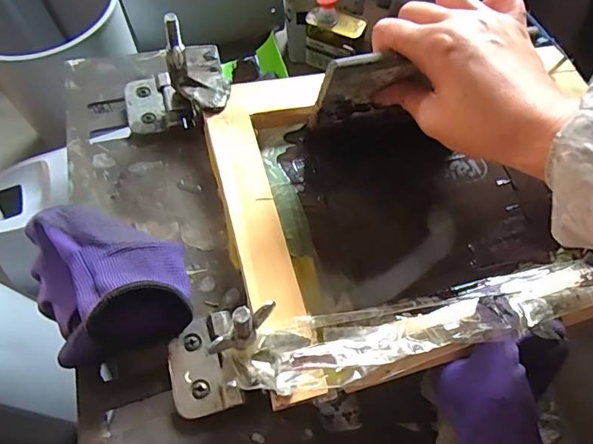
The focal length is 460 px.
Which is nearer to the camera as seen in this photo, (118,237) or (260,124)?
(118,237)

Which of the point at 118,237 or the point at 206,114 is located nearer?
the point at 118,237

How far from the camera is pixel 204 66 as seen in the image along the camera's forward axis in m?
0.436

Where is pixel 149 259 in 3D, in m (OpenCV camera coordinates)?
(-0.097, 0.025, 0.303)

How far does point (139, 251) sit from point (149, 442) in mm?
120

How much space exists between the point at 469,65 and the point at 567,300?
0.591ft

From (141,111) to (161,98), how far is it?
0.021 m

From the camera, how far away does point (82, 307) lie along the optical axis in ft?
0.909

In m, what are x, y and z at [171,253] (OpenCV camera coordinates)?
(-0.085, 0.022, 0.312)

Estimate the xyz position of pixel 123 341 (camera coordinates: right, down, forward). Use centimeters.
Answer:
(-10.8, 7.4, 28.4)

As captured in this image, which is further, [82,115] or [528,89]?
[82,115]

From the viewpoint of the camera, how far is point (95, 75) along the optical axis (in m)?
0.420

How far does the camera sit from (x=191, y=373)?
294 millimetres

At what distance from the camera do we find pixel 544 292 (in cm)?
32.2

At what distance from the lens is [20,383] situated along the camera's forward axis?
542 mm

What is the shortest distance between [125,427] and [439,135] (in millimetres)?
275

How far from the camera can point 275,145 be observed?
0.395 m

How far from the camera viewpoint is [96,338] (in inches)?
10.71

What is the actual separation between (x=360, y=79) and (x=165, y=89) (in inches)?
7.30

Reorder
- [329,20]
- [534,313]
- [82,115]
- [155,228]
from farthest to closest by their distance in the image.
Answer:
[329,20], [82,115], [155,228], [534,313]

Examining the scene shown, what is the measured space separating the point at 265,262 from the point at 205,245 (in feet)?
0.183

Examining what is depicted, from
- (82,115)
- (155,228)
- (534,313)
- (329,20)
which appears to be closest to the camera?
(534,313)

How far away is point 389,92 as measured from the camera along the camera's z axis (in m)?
0.335
